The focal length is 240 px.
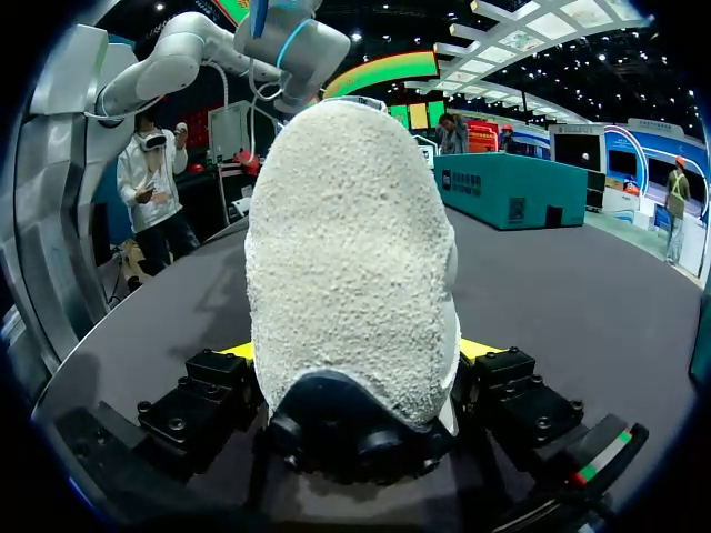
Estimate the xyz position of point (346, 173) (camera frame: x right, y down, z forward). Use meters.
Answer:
(-0.003, -0.021, 0.057)

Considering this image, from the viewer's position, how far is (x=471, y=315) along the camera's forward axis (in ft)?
0.557

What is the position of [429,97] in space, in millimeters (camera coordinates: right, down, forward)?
(2332, -5208, 6164)

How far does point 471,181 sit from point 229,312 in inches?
19.54

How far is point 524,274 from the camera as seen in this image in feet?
0.714

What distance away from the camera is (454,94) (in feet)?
19.474

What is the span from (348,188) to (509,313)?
0.588 ft

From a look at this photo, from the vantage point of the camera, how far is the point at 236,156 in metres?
2.048

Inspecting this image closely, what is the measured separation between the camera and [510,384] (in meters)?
0.056

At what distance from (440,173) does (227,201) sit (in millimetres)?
1901

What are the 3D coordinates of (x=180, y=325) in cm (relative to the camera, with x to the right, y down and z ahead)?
(-17.4, 6.8, 17.5)

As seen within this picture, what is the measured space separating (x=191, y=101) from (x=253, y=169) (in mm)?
3788

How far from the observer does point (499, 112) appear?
5726mm

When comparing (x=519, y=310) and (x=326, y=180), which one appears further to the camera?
(x=519, y=310)

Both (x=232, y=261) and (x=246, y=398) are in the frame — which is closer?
(x=246, y=398)

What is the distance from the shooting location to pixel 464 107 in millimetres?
5948

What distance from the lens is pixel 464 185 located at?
0.485 m

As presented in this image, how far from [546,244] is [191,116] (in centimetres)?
592.6

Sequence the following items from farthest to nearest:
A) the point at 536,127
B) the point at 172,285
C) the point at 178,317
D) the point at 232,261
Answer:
the point at 536,127, the point at 232,261, the point at 172,285, the point at 178,317

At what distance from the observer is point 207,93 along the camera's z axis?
11.069ft

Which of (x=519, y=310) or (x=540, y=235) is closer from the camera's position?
(x=519, y=310)

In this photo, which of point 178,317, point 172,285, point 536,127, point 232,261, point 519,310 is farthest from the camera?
point 536,127

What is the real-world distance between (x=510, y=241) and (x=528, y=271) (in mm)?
112
